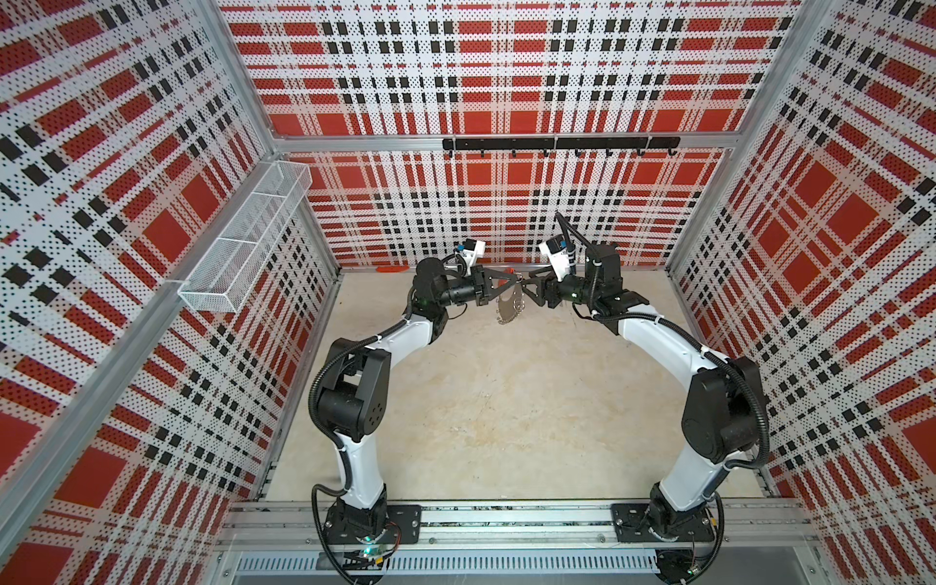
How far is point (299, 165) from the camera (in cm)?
91.1
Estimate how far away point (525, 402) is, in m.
0.934
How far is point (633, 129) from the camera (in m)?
0.923
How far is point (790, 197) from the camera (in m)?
0.794
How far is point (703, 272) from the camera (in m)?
1.114
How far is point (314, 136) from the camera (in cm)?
92.8
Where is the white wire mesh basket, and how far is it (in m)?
(222, 282), 0.698 m
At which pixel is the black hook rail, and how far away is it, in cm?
(641, 144), 90.5 cm
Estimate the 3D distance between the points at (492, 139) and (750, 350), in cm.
85.2
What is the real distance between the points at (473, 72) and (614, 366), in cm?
82.5
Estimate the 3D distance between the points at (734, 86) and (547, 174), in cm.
47.4
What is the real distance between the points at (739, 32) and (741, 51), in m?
0.039
